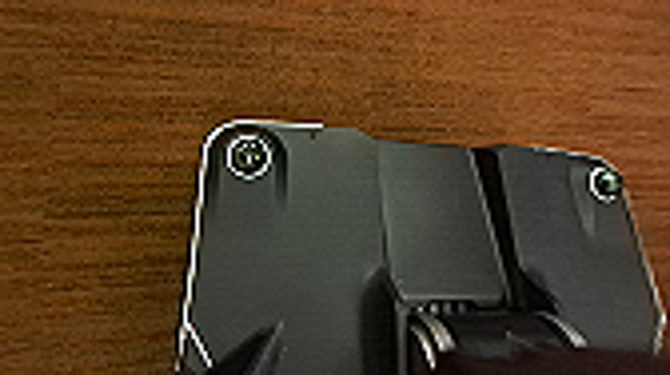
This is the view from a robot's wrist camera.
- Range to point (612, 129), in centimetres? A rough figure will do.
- about 91 centimetres
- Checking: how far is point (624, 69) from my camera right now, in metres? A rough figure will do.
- about 0.95 metres
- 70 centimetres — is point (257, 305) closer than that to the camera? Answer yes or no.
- yes
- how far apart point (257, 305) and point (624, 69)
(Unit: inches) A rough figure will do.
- about 43 inches
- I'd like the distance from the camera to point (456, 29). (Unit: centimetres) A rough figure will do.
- about 86 centimetres
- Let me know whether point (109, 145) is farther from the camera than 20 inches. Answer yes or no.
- yes
